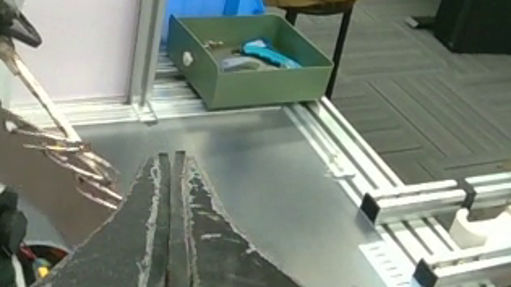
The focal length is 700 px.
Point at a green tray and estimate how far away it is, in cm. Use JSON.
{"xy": [281, 85], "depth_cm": 102.9}
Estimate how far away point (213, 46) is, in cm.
114.8
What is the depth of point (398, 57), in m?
3.11
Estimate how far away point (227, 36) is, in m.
1.16
